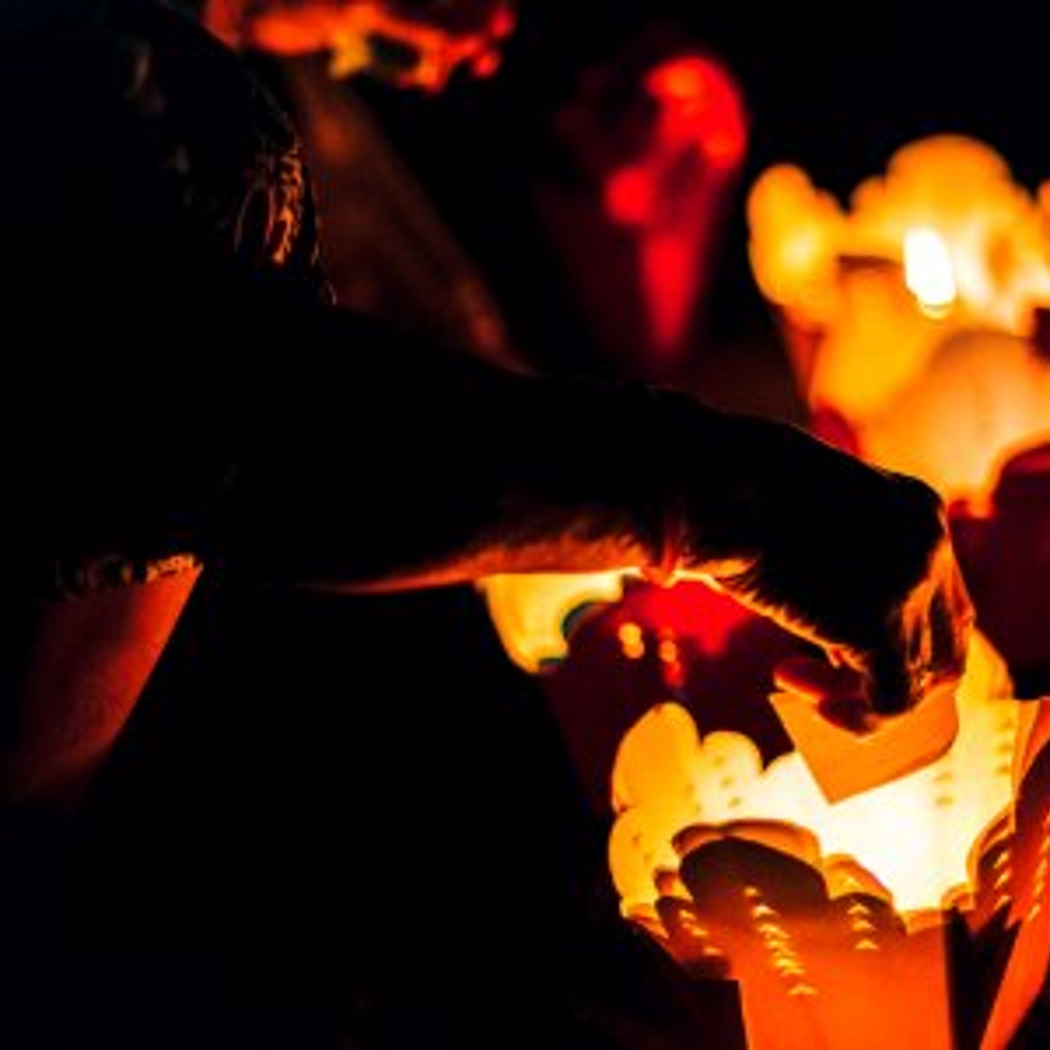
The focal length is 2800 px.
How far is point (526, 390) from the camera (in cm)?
88.9
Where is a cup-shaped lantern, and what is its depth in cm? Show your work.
Location: (645, 194)
Endpoints: (628, 369), (663, 29)
Size in the image = √((663 - 628)² + (369 - 29)²) = 342 px
Real size ≈ 17.4 cm
Distance from the camera = focal length · real size / size in the image = 2800 · 17.4 / 342 = 142.5 cm
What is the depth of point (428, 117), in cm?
161.3
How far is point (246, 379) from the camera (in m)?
0.857
